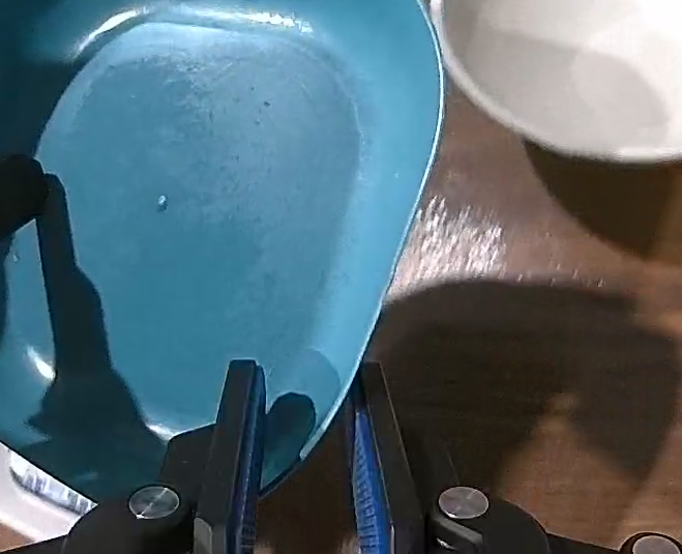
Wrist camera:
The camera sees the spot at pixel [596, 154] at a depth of 0.168 meters.
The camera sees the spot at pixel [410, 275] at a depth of 0.245 meters.
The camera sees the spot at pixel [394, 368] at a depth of 0.234 meters.
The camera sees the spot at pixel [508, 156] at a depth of 0.247 meters.
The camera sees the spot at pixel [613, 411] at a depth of 0.195 meters.
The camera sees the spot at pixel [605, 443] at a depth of 0.192 meters.
